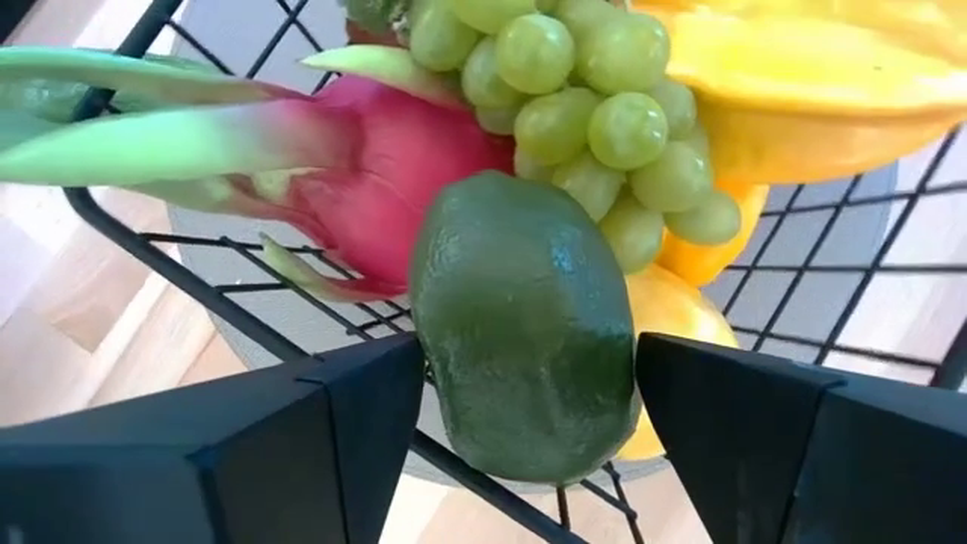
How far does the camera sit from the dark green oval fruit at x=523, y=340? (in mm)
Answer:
Close to 87 millimeters.
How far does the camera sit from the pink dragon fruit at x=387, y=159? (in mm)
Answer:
Close to 135 millimeters.
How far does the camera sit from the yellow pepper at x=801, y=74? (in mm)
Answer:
Close to 120 millimeters.
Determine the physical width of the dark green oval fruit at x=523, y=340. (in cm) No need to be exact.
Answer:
I'd say 4 centimeters.
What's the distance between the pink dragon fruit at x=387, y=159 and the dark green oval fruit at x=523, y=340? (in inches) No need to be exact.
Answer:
Roughly 3 inches in a straight line.
